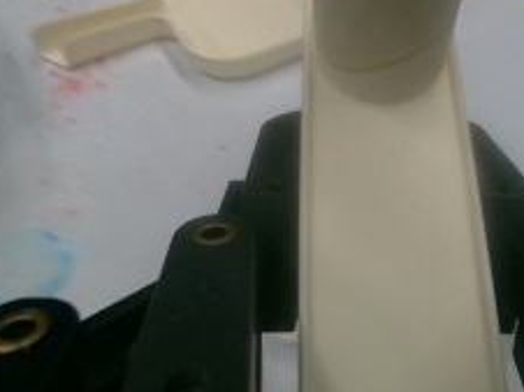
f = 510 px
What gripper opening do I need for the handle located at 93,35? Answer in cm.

roughly 3.0 cm

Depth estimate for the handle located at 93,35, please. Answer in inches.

roughly 12.8 in

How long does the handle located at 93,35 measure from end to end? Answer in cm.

roughly 8.5 cm

